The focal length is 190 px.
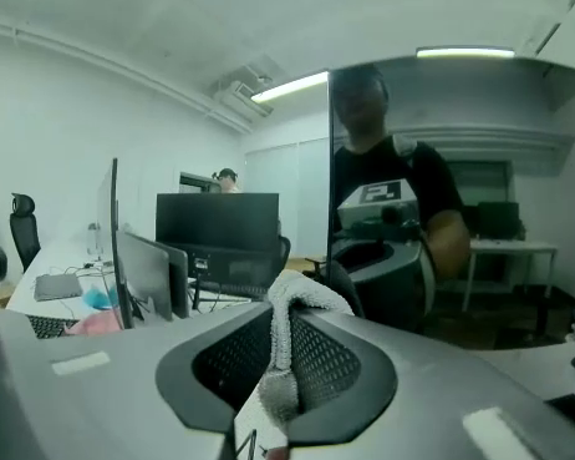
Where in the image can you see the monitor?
(471, 212)

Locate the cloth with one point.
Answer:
(285, 338)

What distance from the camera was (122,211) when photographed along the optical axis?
1931mm

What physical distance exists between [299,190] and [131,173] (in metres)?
2.416

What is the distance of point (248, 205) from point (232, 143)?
3279 mm

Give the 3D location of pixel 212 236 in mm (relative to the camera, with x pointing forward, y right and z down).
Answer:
(746, -310, 29)

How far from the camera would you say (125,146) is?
1.816m

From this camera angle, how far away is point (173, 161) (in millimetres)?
2470

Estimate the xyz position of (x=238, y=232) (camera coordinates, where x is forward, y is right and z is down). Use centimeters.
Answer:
(72.4, -19.3, 1.1)

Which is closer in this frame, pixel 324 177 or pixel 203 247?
pixel 203 247

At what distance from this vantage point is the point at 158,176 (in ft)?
7.572

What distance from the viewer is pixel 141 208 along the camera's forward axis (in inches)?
84.63

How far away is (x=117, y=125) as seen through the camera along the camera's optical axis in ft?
5.467

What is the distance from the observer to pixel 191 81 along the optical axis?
7.710 ft

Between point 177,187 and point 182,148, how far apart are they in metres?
0.620

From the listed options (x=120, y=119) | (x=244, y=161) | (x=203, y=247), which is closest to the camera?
(x=203, y=247)

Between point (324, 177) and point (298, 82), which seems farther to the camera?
point (324, 177)

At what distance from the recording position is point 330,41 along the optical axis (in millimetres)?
1912

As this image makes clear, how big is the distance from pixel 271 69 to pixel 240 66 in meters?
0.585
